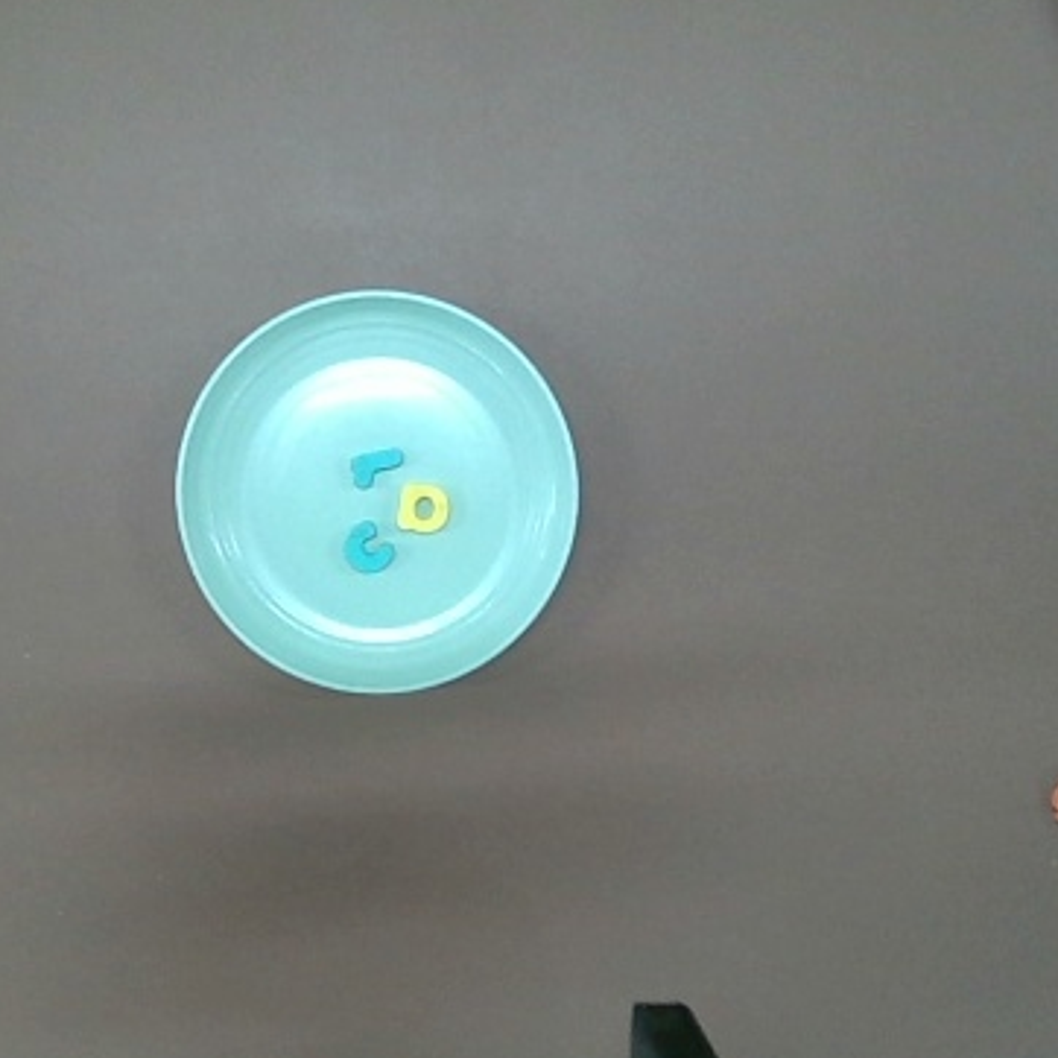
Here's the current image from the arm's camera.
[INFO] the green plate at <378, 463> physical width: 19.7 cm
